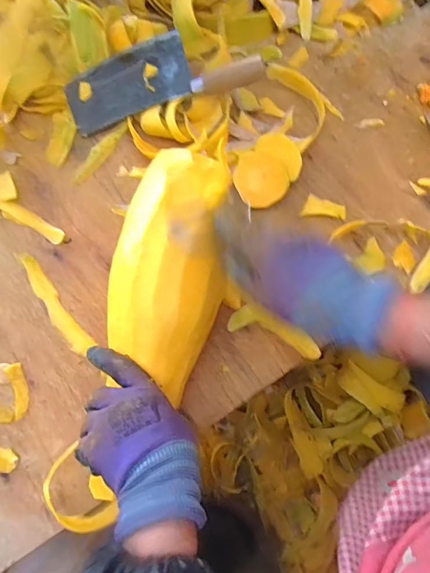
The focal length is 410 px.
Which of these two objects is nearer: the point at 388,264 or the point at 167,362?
the point at 167,362

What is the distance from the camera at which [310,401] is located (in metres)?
0.65

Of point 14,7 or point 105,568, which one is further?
point 14,7

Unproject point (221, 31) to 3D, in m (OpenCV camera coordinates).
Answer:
(0.010, -0.370, 0.592)

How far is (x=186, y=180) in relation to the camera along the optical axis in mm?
393

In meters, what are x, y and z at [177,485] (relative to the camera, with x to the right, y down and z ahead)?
(-0.029, 0.153, 0.312)

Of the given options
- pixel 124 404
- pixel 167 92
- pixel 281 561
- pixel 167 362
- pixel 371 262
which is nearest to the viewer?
pixel 124 404

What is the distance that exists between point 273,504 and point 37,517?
37.6 centimetres

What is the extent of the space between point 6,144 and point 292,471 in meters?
0.65

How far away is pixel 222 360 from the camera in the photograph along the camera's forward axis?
464 millimetres

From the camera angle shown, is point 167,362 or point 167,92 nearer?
point 167,362

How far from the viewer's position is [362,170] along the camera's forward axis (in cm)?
55.3

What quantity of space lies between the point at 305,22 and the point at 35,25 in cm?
39.1

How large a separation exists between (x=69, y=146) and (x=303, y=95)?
1.097 feet

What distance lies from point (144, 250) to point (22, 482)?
0.27 meters

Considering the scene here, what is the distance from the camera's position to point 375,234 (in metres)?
0.51

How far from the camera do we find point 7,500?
0.42 m

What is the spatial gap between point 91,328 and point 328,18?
592 millimetres

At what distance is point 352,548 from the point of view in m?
0.41

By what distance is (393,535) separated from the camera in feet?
1.21

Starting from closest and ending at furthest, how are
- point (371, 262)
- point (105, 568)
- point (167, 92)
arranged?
1. point (105, 568)
2. point (371, 262)
3. point (167, 92)

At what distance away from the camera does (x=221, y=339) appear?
0.47 meters

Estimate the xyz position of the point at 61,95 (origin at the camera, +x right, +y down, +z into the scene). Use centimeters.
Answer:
(-21.9, -27.3, 58.2)
